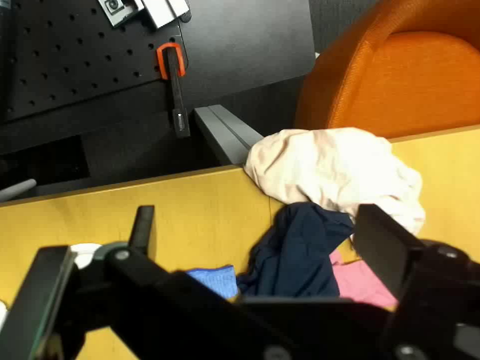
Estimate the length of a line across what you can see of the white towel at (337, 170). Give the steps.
Physical size ≈ 31.8 cm
Edge pixels: (251, 149), (420, 190)
Size in pixels = √((420 - 251)² + (190 - 149)²) = 174 px
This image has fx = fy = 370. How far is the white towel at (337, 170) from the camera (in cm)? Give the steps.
Depth = focal length · physical size / size in pixels = 370 · 31.8 / 174 = 67.6 cm
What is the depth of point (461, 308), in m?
0.091
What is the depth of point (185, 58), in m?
0.456
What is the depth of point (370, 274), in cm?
71.7
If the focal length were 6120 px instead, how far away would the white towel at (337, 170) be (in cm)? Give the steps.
Depth = focal length · physical size / size in pixels = 6120 · 31.8 / 174 = 1118.5 cm
